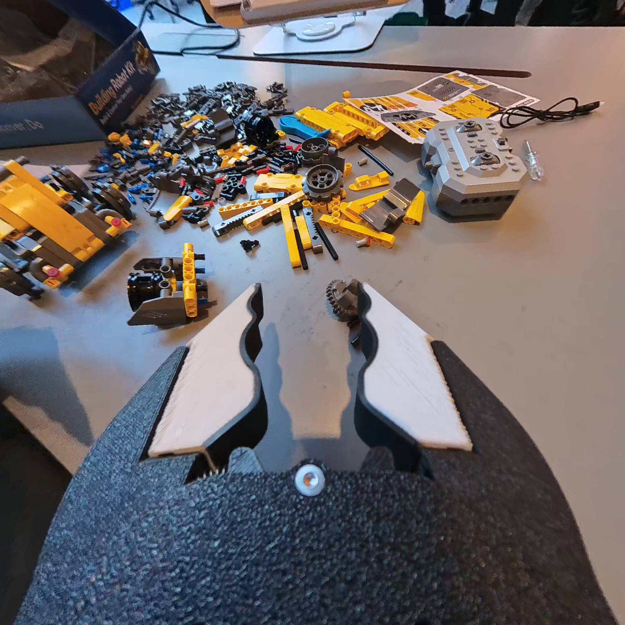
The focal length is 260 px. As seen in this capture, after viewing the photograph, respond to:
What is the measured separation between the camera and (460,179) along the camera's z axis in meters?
0.203

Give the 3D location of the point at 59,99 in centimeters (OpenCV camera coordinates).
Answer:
(-33.1, -27.8, 34.3)

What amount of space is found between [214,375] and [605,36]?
651 millimetres

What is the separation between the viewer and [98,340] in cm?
21.0

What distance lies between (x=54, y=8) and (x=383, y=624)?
28.19 inches

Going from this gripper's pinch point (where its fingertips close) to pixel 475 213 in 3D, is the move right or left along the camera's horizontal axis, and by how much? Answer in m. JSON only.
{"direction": "right", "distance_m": 0.135}

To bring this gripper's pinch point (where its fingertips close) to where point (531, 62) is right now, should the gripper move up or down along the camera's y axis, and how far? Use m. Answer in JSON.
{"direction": "up", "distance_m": 0.319}

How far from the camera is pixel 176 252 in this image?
250mm

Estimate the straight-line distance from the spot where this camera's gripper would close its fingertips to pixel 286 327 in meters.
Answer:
0.053

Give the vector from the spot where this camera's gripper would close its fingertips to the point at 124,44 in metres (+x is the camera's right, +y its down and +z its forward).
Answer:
(-0.292, -0.402, 0.254)

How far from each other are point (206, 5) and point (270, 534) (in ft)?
2.059

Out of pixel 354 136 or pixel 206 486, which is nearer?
pixel 206 486

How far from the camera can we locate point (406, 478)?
0.171 feet

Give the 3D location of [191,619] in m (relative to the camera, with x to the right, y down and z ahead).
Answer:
(-0.017, 0.043, 0.036)

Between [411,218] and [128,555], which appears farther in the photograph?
[411,218]

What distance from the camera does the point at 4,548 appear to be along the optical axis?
0.696ft

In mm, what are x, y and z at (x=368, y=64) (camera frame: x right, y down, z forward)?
(88, -386, 409)

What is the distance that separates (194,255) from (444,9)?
2.449 meters

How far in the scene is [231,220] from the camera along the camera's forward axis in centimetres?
25.2

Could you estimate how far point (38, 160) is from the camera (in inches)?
14.95

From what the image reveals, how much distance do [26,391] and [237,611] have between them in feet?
0.842

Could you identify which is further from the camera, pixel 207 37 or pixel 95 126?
pixel 207 37

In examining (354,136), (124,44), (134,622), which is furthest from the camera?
(124,44)

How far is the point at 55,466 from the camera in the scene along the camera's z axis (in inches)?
8.24

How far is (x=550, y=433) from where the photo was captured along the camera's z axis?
14.2 cm

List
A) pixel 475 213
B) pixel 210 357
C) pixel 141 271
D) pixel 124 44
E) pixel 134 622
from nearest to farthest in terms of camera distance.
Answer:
pixel 134 622
pixel 210 357
pixel 475 213
pixel 141 271
pixel 124 44

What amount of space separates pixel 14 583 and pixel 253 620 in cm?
32.9
